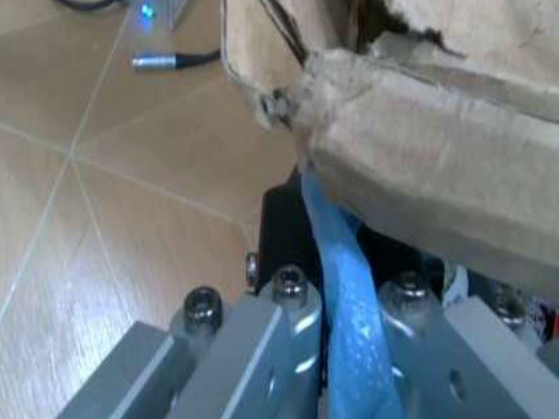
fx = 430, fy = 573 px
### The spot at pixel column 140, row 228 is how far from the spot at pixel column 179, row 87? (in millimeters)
142

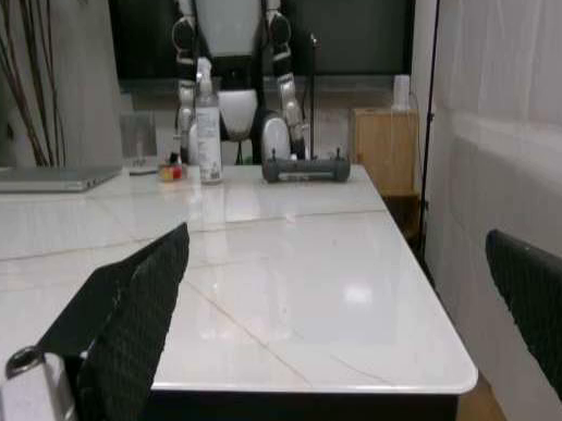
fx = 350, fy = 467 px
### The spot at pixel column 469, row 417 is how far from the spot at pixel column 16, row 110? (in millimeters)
3285

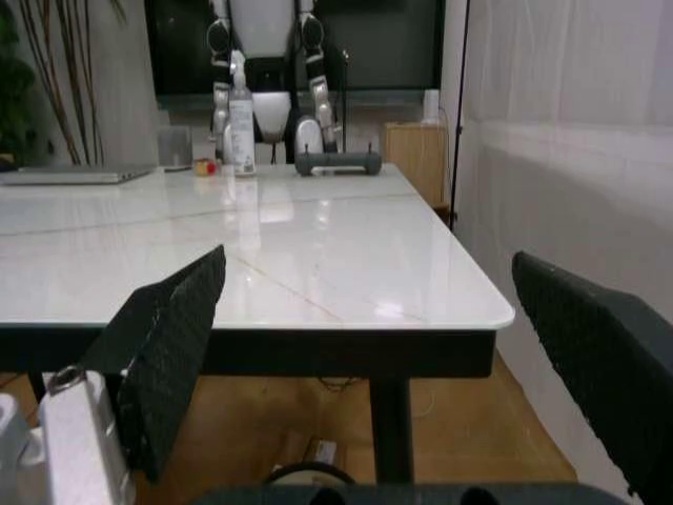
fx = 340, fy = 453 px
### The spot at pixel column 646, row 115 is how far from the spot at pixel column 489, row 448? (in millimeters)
896

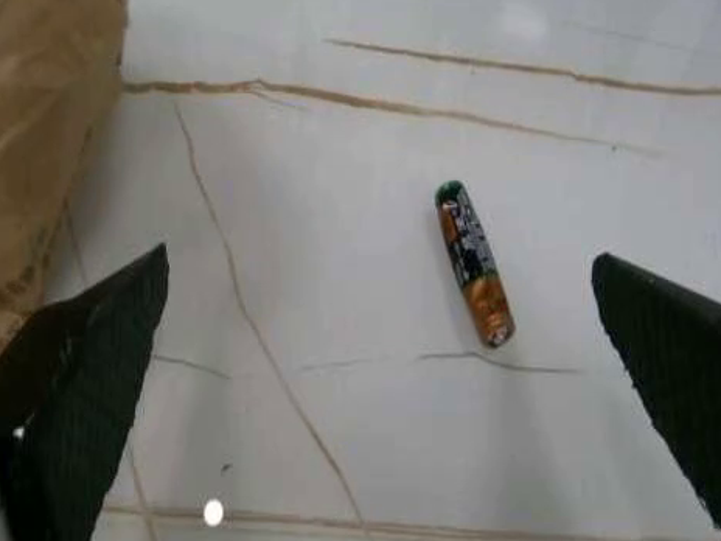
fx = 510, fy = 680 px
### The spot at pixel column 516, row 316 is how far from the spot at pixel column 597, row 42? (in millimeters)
141

